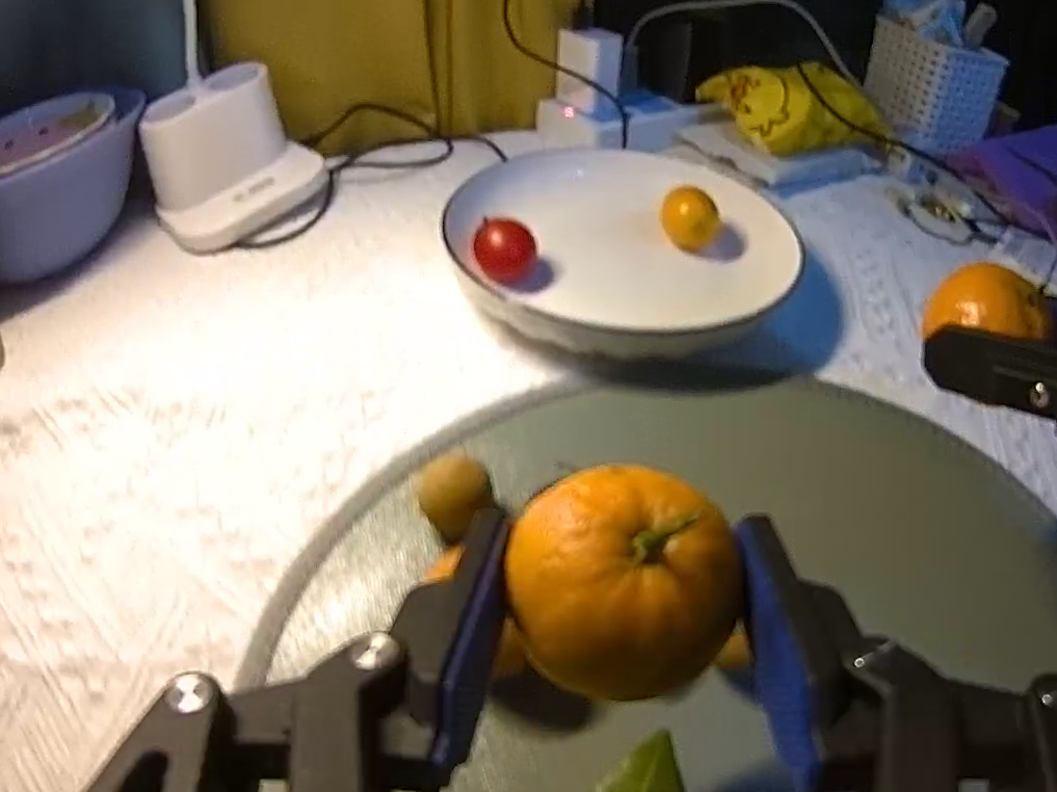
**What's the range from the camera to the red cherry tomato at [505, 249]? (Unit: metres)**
0.283 m.

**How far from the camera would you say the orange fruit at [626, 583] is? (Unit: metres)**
0.096 m.

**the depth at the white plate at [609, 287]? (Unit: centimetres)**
30.2 cm.

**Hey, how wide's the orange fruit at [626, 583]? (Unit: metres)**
0.040 m.

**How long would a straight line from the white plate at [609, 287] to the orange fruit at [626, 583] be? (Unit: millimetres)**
219 mm.

